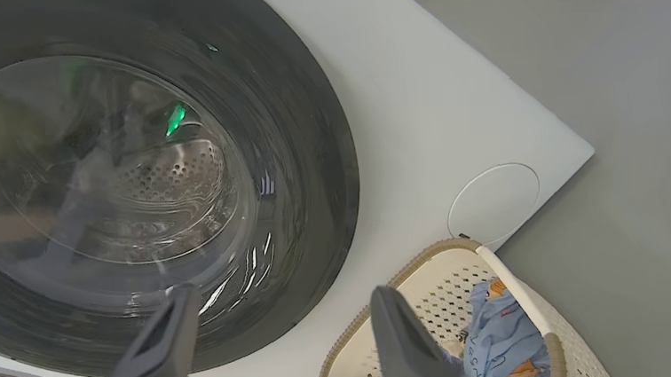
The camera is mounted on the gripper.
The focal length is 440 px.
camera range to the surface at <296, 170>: 401mm
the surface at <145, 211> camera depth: 471mm
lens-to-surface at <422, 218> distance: 519mm
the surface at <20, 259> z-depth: 428mm
